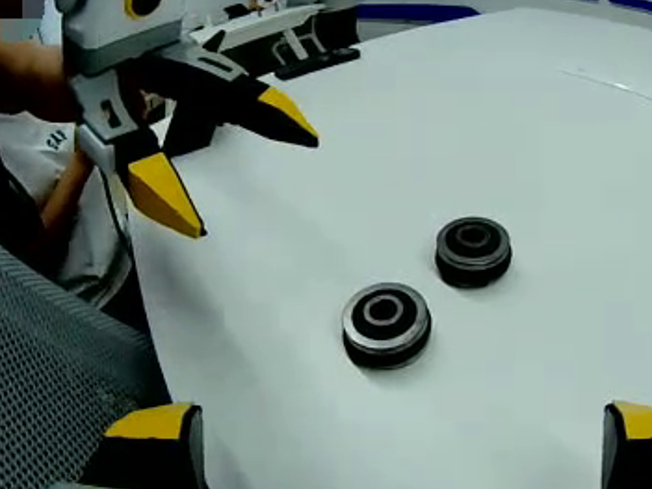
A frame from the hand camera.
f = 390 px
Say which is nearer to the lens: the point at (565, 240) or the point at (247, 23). point at (565, 240)
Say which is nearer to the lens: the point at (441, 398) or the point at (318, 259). point at (441, 398)
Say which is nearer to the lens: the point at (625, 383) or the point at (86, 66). point at (625, 383)
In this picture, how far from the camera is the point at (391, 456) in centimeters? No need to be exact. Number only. 15
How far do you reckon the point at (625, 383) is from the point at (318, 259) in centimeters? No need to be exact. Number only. 19
